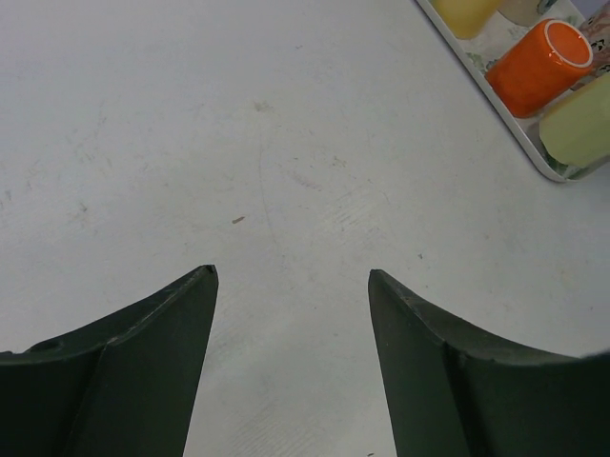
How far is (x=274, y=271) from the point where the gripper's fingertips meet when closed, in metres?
0.180

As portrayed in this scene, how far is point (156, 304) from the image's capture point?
103 mm

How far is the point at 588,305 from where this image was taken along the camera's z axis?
0.422m

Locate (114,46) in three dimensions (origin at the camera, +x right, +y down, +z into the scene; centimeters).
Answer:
(-18.2, -18.1, 35.9)

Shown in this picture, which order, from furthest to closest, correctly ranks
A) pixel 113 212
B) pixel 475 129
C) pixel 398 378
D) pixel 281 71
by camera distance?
pixel 475 129 → pixel 281 71 → pixel 113 212 → pixel 398 378

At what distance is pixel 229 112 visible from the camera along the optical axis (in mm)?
371

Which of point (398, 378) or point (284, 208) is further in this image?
point (284, 208)

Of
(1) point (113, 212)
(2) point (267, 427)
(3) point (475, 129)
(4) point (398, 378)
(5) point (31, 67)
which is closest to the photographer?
(4) point (398, 378)

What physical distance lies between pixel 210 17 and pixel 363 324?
36.0 cm

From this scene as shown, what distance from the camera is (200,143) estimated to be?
0.350m

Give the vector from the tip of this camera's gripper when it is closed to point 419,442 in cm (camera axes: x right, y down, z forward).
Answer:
(3.2, 3.1, -6.4)

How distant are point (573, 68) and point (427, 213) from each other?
0.239 m

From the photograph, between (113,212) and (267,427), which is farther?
(113,212)

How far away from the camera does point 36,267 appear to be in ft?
0.900

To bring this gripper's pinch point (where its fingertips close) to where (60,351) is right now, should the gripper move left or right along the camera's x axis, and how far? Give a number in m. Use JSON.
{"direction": "left", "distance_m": 0.040}

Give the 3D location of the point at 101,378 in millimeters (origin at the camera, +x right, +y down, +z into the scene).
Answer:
(-37, 27, 69)

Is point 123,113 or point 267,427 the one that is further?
point 123,113

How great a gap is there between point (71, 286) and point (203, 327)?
19.7 centimetres

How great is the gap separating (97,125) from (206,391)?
24.4 centimetres

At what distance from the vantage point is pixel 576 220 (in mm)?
466

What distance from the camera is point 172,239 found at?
0.311 metres

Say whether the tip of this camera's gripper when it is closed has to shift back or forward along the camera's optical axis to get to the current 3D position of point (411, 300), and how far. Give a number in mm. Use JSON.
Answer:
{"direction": "back", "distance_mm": 44}

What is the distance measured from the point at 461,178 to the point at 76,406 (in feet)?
1.450

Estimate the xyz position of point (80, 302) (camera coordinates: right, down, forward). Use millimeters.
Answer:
(-165, 52, 275)

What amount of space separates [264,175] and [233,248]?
0.080 meters

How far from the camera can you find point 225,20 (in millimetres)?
411

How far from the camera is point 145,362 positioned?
87 millimetres
